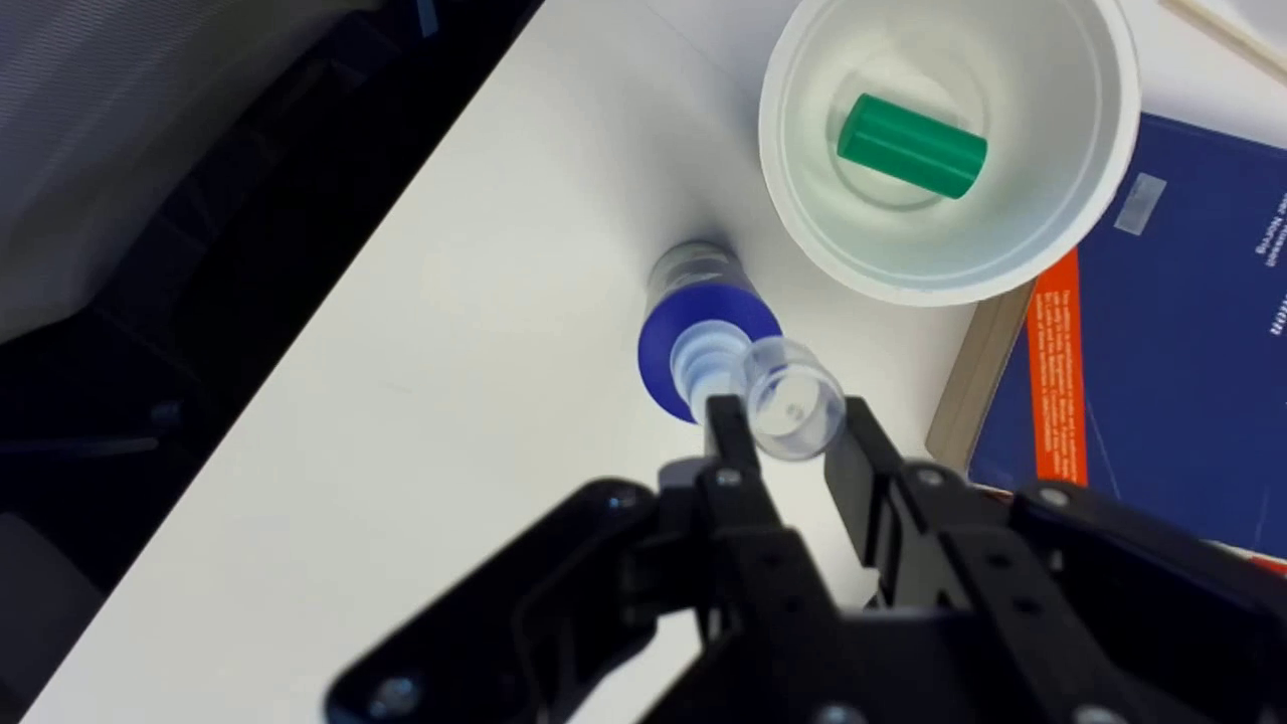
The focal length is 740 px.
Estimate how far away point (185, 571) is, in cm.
43.3
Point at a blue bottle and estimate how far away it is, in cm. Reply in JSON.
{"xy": [659, 353], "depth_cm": 26.0}
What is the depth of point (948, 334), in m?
0.393
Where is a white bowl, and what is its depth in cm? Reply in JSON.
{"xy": [779, 162], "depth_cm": 31.8}
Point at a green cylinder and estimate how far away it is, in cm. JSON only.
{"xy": [911, 146], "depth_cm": 33.8}
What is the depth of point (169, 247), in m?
1.168
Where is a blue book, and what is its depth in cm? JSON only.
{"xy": [1186, 353], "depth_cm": 34.7}
